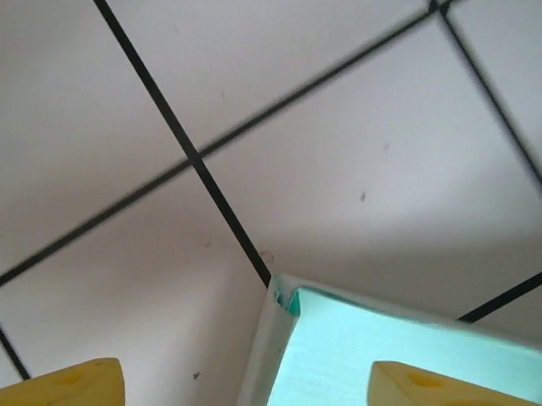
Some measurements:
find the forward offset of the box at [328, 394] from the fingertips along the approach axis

approximately 3.7 cm

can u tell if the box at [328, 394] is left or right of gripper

right

